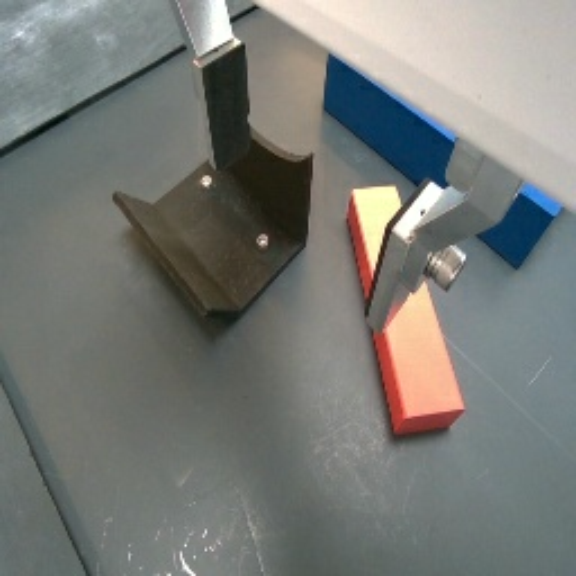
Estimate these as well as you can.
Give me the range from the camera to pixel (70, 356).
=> 0.259 m
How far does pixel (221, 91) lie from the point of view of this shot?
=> 0.139 m
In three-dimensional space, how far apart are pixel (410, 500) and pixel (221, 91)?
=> 0.206 m
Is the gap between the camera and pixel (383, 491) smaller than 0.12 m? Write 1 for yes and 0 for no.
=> 0
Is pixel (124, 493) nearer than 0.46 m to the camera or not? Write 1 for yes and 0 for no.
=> 1
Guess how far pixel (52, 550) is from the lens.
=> 0.193 m
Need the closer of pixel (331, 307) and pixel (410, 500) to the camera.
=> Pixel (410, 500)
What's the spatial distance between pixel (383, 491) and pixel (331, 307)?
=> 0.106 m
